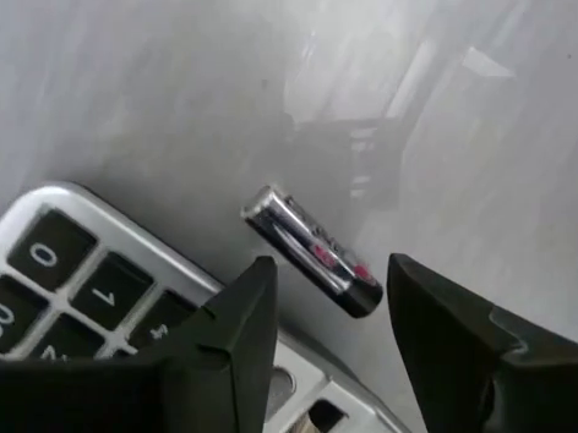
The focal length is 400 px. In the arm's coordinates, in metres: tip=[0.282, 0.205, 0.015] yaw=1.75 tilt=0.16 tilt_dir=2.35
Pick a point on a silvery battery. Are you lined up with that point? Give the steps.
Silvery battery: pixel (311, 252)
Where the gripper would land: (338, 280)
Error right in the picture ≈ -0.008 m
Error up in the picture ≈ 0.008 m
Picture right, in the arm's axes = (cos(yaw), sin(yaw)) = (cos(1.75), sin(1.75)) = (-0.178, 0.984)
Picture up, in the arm's axes = (-sin(yaw), cos(yaw)) = (-0.984, -0.178)
Move = error right × picture right + error up × picture up = -0.008 × (-0.178, 0.984) + 0.008 × (-0.984, -0.178) = (-0.006, -0.009) m
Goal = tip + move = (0.282, 0.205) + (-0.006, -0.009) = (0.276, 0.196) m
Length of the move = √((-0.006)² + (-0.009)²) = 0.011 m
Lined up (within 0.02 m)? 0.011 < 0.02, so yes
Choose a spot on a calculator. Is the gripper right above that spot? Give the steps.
Calculator: pixel (91, 297)
Where the gripper would land: (338, 280)
Error right in the picture ≈ -0.062 m
Error up in the picture ≈ 0.002 m
Picture right, in the arm's axes = (cos(yaw), sin(yaw)) = (cos(1.75), sin(1.75)) = (-0.178, 0.984)
Picture up, in the arm's axes = (-sin(yaw), cos(yaw)) = (-0.984, -0.178)
Move = error right × picture right + error up × picture up = -0.062 × (-0.178, 0.984) + 0.002 × (-0.984, -0.178) = (0.009, -0.061) m
Goal = tip + move = (0.282, 0.205) + (0.009, -0.061) = (0.291, 0.144) m
Length of the move = √(0.009² + (-0.061)²) = 0.062 m
Lined up (within 0.02 m)? 0.062 ≥ 0.02, so no
